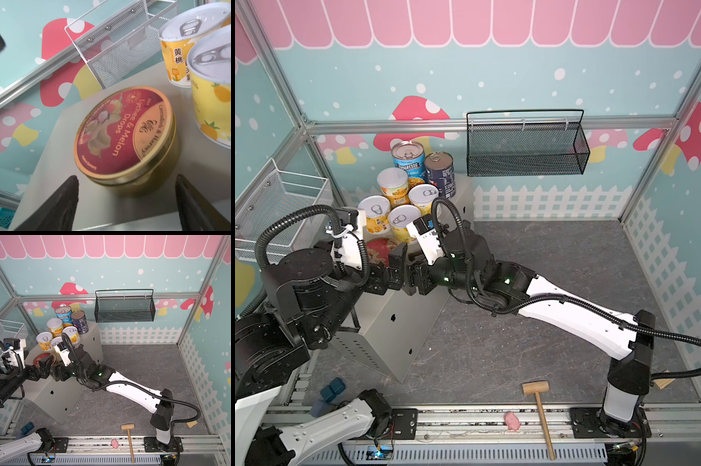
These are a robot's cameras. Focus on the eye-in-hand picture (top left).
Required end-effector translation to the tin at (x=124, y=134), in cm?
Right: 0.0 centimetres, then up: 2.2 centimetres, then forward: 2.7 centimetres.

